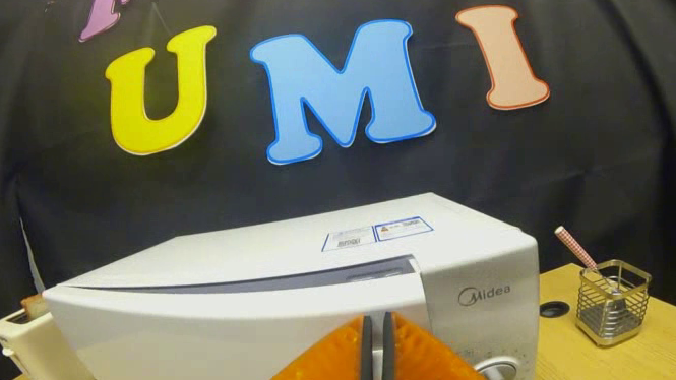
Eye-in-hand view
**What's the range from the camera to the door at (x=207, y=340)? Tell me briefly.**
6.2 inches.

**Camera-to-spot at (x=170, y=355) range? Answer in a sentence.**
The camera is 6.4 inches from the spot at (x=170, y=355).

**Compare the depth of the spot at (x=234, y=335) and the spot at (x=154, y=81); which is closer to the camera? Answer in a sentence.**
I'd say the spot at (x=234, y=335).

